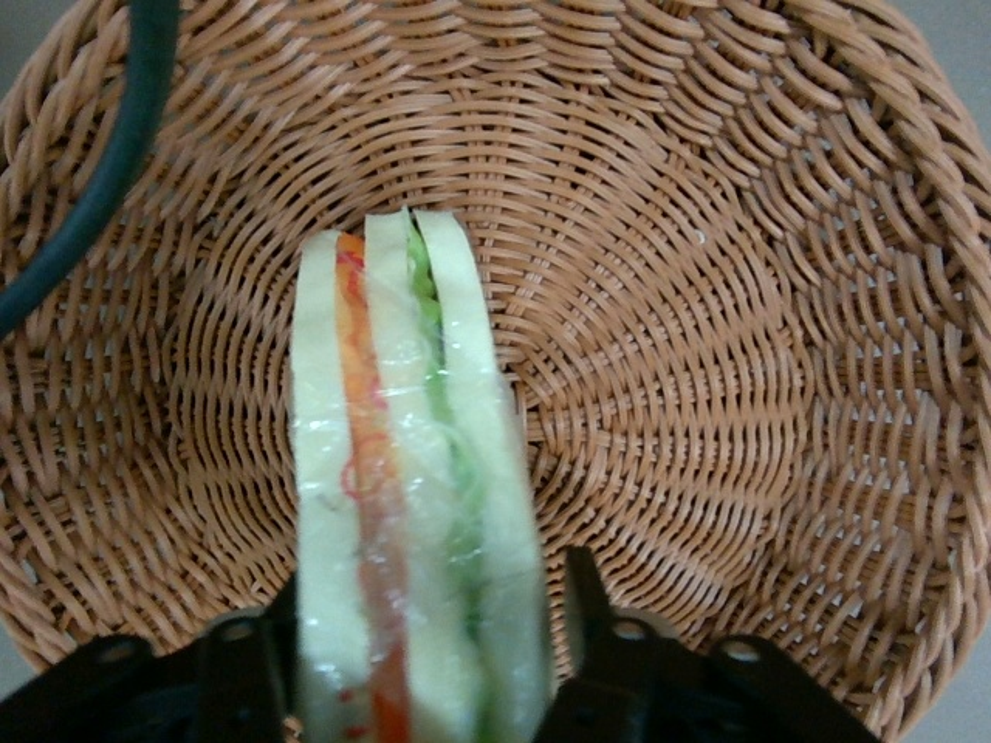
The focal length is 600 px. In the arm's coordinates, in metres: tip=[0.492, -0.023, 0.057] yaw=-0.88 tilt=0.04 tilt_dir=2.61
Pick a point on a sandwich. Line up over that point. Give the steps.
Sandwich: at (411, 496)
Going straight down, the gripper lands at: (455, 571)
Error right in the picture ~ -0.006 m
Error up in the picture ~ 0.032 m
Picture right, in the arm's axes = (cos(yaw), sin(yaw)) = (cos(-0.88), sin(-0.88)) = (0.637, -0.771)
Picture up, in the arm's axes = (-sin(yaw), cos(yaw)) = (0.771, 0.637)
Move = error right * picture right + error up * picture up = -0.006 * (0.637, -0.771) + 0.032 * (0.771, 0.637) = (0.021, 0.025) m
Goal = tip + move = (0.492, -0.023) + (0.021, 0.025) = (0.513, 0.002) m
Distance to move = sqrt(0.021**2 + 0.025**2) = 0.033 m
Lined up already (within 0.02 m)? 0.033 >= 0.02, so no
